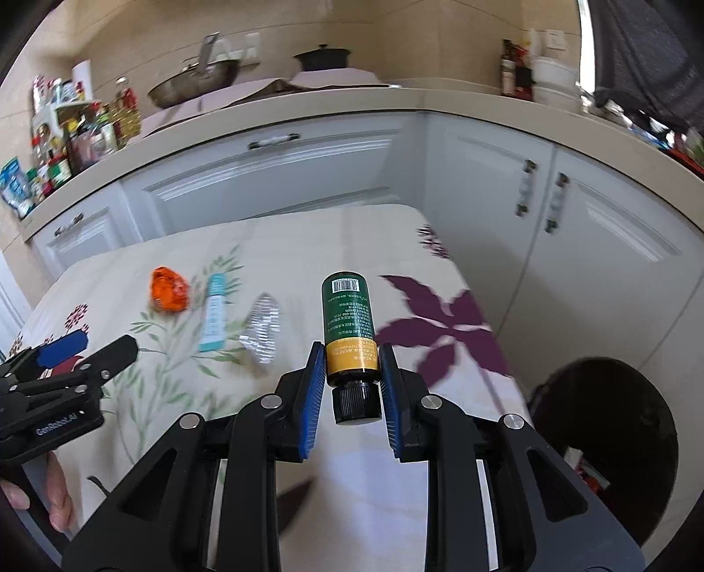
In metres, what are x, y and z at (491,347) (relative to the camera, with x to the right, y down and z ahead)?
(0.103, 0.047, 0.181)

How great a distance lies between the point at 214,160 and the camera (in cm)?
51.1

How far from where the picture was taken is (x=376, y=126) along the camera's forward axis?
1.980 ft

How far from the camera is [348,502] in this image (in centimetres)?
11.1

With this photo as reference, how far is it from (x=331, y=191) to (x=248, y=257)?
435 millimetres

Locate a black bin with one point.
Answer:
(616,423)

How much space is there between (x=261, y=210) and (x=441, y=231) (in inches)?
20.08

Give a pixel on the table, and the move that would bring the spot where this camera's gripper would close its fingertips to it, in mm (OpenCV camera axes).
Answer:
(308, 247), offset (-52, -78, 174)

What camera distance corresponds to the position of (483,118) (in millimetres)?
443

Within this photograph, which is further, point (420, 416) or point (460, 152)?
point (460, 152)

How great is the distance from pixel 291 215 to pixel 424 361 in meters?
0.28

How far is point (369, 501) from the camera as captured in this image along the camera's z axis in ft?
0.36

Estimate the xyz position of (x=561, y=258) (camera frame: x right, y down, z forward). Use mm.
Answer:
(396, -49, 404)

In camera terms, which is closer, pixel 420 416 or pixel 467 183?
pixel 420 416

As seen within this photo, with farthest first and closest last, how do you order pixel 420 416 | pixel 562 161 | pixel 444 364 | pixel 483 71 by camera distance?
pixel 483 71, pixel 562 161, pixel 444 364, pixel 420 416

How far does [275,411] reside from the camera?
71mm

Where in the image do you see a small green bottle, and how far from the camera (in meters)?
(349,317), 0.118 meters

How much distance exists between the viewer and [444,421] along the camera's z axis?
6.6 cm

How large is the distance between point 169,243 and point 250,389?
0.32m

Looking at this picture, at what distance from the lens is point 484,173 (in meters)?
0.53
